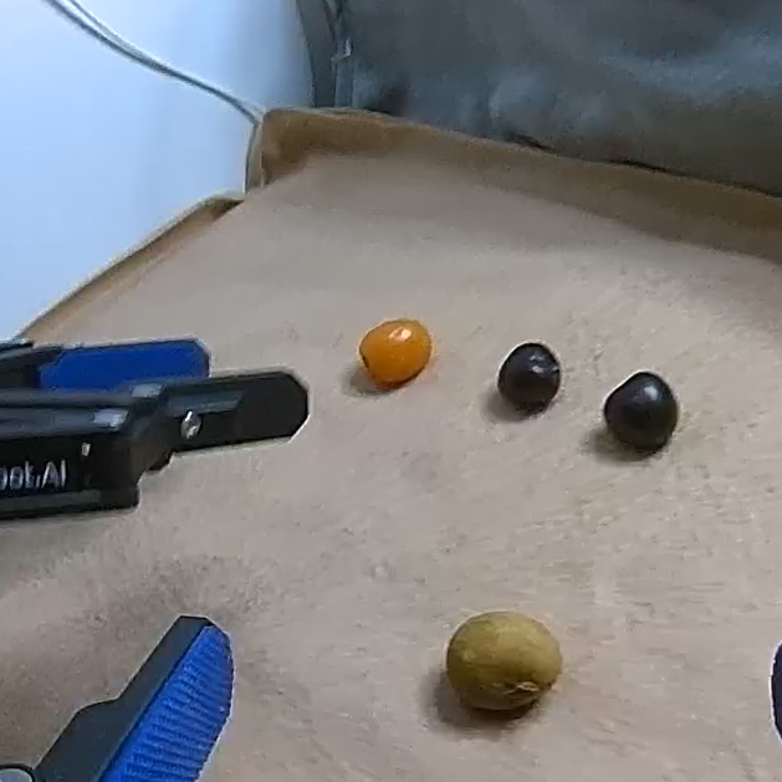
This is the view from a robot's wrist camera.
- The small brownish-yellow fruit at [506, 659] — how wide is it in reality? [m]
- About 0.029 meters
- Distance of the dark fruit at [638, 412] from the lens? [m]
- About 0.249 meters
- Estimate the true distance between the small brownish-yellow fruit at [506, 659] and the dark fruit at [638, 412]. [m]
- About 0.099 meters
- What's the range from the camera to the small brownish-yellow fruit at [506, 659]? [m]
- About 0.188 meters
